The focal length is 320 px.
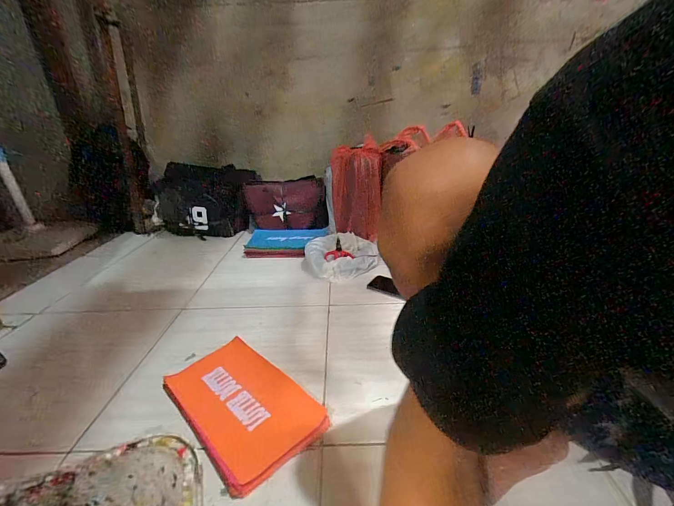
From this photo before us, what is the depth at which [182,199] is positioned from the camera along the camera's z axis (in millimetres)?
1385

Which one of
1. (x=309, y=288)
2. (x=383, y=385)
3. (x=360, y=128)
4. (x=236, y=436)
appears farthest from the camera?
(x=360, y=128)

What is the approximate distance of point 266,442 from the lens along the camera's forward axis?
486 mm

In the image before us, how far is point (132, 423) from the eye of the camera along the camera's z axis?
55.0cm

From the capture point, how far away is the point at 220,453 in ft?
1.523

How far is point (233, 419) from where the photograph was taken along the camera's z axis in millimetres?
526

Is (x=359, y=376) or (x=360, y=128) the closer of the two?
(x=359, y=376)

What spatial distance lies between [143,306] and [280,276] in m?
0.397

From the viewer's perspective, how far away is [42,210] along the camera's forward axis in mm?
1370

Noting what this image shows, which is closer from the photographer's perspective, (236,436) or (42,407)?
(236,436)

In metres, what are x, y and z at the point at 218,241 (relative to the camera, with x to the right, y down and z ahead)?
(-0.526, -0.049, 1.404)

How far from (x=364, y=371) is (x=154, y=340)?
53.9 centimetres

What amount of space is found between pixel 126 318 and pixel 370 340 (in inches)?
25.80

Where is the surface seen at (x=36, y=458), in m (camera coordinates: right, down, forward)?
(-0.481, 0.330, 0.506)

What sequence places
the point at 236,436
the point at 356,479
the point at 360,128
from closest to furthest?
1. the point at 356,479
2. the point at 236,436
3. the point at 360,128

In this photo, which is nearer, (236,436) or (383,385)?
(236,436)

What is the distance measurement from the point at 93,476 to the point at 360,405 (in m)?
0.401

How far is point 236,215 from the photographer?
1.451 m

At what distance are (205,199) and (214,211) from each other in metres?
0.066

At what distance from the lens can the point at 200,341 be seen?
0.736 m

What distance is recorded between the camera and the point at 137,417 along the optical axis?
56.2 cm

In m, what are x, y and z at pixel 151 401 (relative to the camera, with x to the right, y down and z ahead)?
(-0.348, 0.277, 0.592)

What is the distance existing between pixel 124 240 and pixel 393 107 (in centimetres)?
124.1
